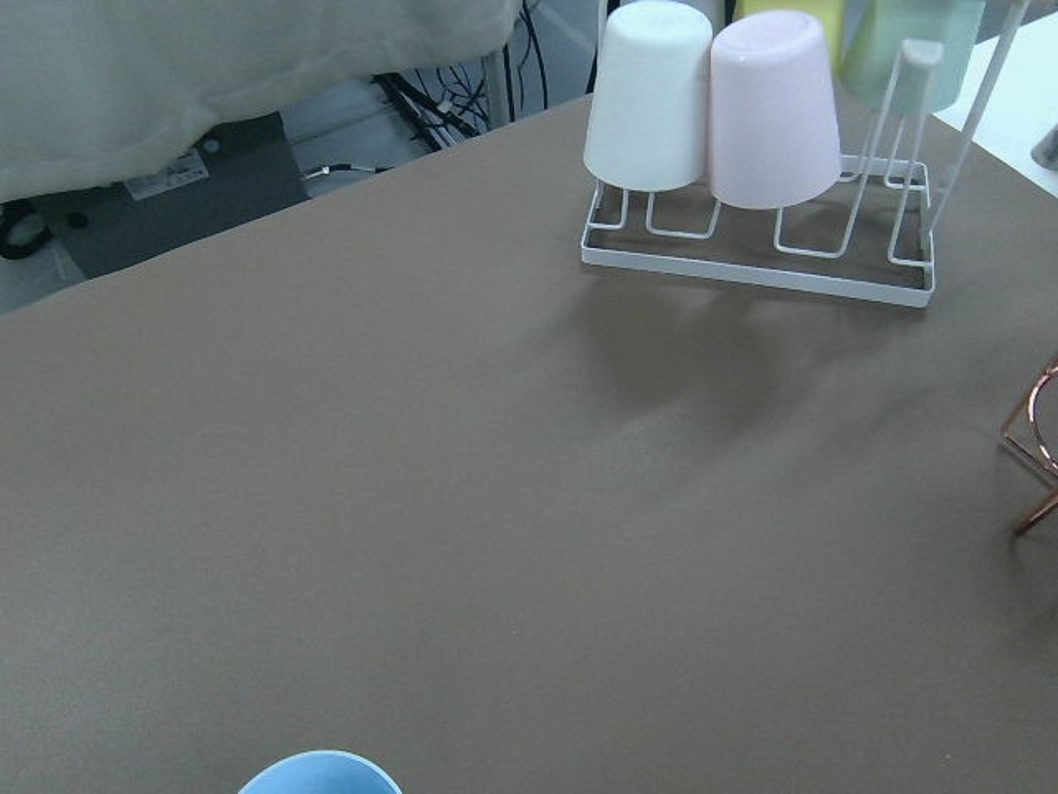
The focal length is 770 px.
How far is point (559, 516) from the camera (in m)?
0.417
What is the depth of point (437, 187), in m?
0.584
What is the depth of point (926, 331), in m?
0.473
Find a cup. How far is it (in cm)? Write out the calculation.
Pixel: (772, 116)
Edge pixels: (710, 109), (835, 109)
Size in pixels = 835 − 710 = 125 px
Physical size ≈ 6.5 cm
Distance from the camera = focal length × physical size ÷ size in pixels = 770 × 6.5 ÷ 125 = 40.0 cm
